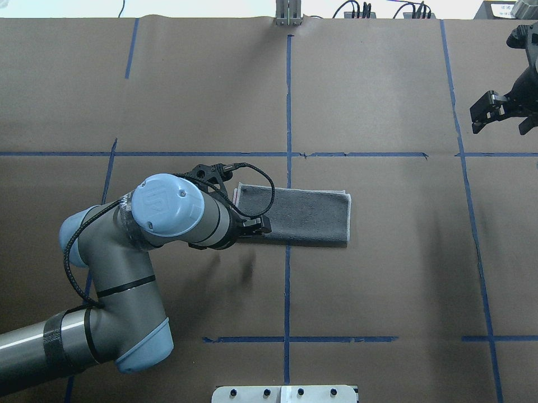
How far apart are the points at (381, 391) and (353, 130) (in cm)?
55.7
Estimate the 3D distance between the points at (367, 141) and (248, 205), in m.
0.313
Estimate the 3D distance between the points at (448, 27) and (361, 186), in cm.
52.1
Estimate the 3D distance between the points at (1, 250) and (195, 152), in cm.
44.6
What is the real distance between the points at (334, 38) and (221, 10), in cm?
39.7
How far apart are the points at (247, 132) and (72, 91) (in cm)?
44.4
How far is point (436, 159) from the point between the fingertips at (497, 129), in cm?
17.0
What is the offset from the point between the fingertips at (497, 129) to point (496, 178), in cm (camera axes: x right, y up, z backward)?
6.7, -8.5, -13.8
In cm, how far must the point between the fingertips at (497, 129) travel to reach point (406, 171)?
20.8
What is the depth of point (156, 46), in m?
0.994
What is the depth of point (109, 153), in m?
0.895
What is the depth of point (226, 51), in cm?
99.9
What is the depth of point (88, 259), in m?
0.506
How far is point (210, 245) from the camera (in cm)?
61.8
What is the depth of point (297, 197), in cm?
85.1
